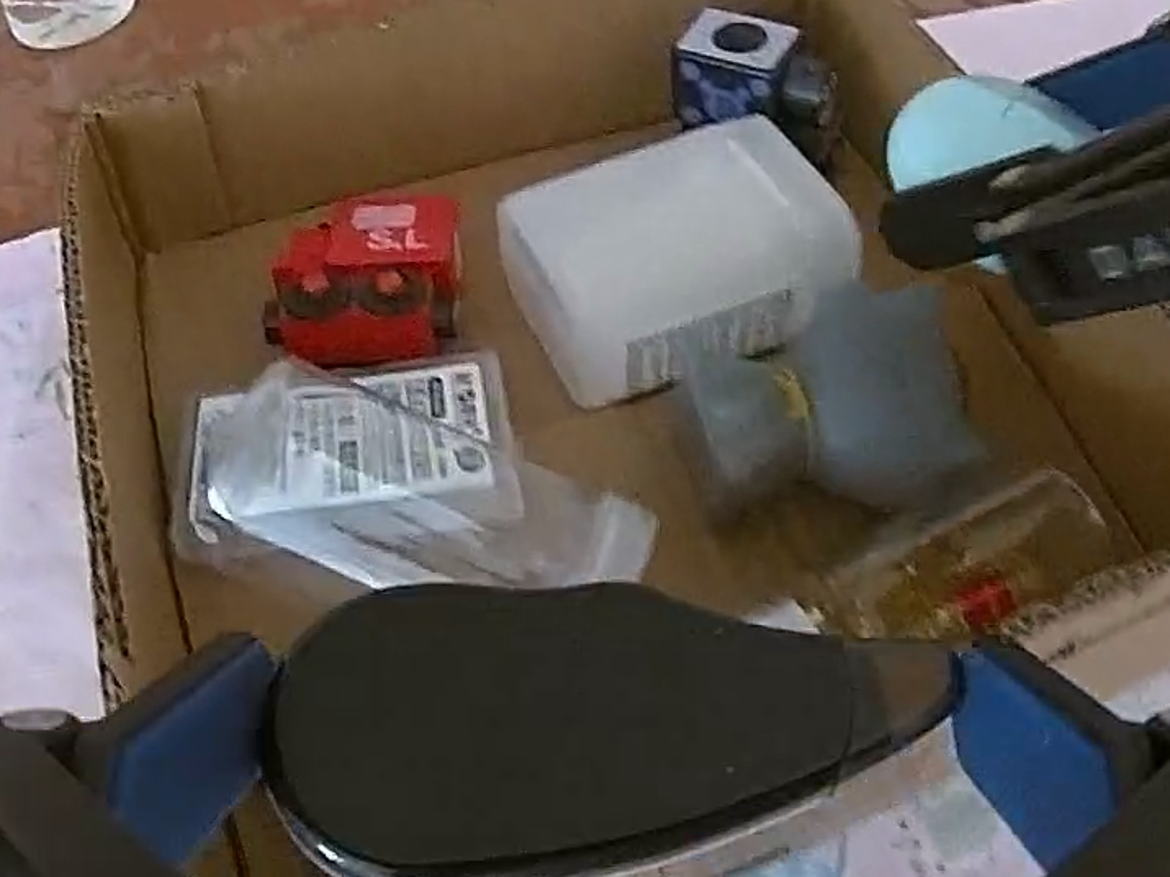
Should a planner that only sees the left half of the picture be able to grasp the red toy engine?
Answer: yes
Which side of the frame, left or right, holds the red toy engine?
Answer: left
